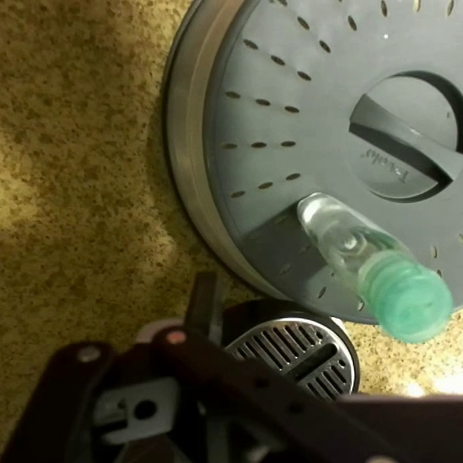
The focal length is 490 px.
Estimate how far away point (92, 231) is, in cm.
32.7
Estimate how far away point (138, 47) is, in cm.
30.1
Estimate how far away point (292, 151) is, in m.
0.247
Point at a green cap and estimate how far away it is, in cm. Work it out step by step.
Location: (406, 296)
Edges: (359, 269), (445, 324)
Apparent size = √((445 − 359)² + (324 − 269)²) = 102 px
Actual size ≈ 3.3 cm
Distance from the camera = focal length × actual size ÷ apparent size = 490 × 3.3 ÷ 102 = 15.9 cm
